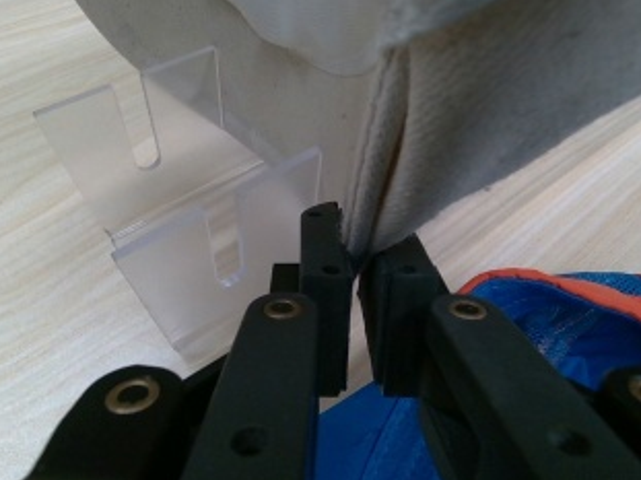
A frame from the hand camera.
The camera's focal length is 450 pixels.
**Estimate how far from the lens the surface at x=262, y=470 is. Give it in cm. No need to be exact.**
about 5 centimetres

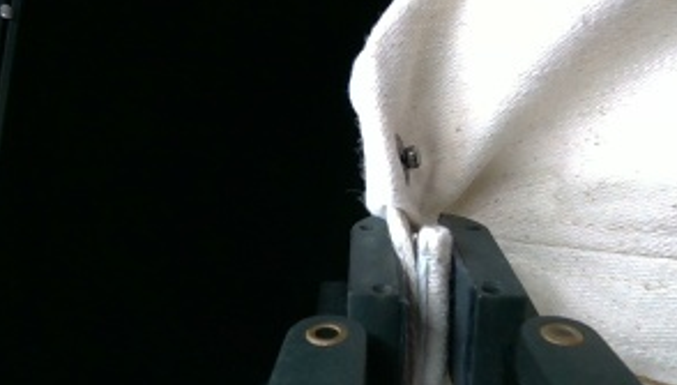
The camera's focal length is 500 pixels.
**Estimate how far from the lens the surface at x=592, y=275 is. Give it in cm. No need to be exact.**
about 15 centimetres

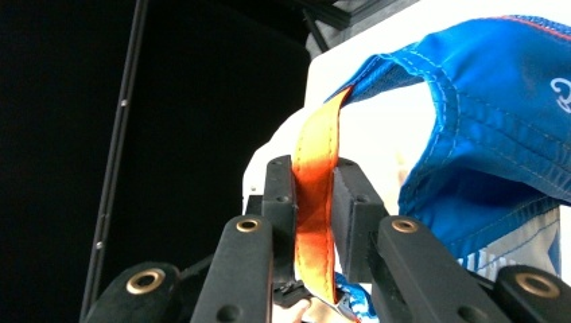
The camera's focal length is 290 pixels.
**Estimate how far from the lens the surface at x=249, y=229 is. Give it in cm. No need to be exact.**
about 7 centimetres

